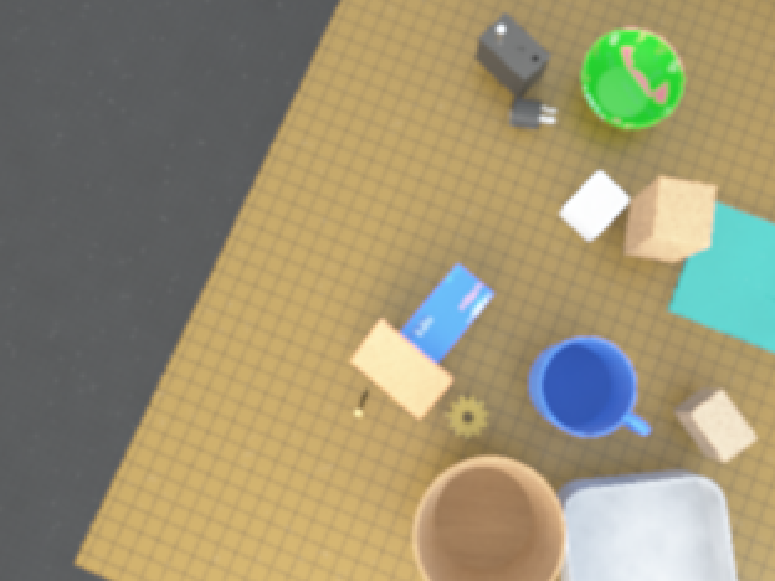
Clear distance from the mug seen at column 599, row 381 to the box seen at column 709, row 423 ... 1.8 inches
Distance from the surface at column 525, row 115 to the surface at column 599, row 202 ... 5.0 inches
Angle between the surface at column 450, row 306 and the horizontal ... 0 deg
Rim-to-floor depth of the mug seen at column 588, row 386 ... 4.3 inches
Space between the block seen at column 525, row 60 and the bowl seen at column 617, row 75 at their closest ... 1.5 inches
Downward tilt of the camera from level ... 85 deg
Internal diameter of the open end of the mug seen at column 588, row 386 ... 3.6 inches
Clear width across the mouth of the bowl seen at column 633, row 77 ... 4.3 inches
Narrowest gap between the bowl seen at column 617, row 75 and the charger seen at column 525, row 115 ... 1.4 inches
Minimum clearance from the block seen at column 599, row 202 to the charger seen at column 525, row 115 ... 3.0 inches
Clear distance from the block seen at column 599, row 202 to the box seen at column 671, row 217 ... 0.3 inches
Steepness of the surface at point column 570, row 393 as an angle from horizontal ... 0 deg
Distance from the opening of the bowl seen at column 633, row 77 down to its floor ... 2.1 inches
